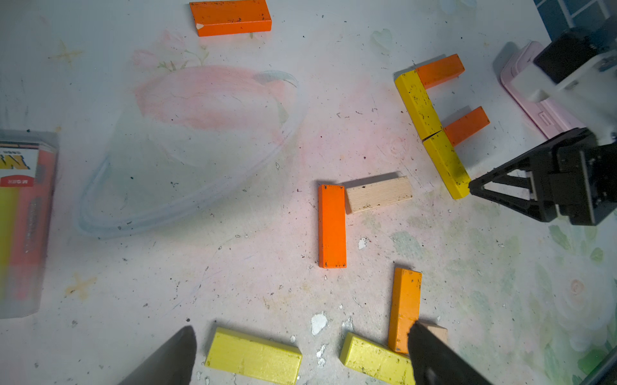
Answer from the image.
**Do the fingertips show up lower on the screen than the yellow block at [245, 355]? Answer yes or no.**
no

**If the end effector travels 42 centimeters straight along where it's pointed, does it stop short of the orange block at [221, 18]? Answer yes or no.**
no

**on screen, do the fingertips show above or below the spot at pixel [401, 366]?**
above

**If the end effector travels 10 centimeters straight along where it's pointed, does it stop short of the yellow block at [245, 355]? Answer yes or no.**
no

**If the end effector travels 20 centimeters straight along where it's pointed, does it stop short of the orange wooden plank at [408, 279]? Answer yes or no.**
no

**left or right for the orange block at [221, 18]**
left

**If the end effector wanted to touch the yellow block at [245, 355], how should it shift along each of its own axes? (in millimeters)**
left: 55 millimeters; down: 126 millimeters; forward: 61 millimeters

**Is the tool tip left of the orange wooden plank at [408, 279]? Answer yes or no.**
yes

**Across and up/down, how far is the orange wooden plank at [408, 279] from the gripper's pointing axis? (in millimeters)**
right: 125 millimeters; down: 103 millimeters

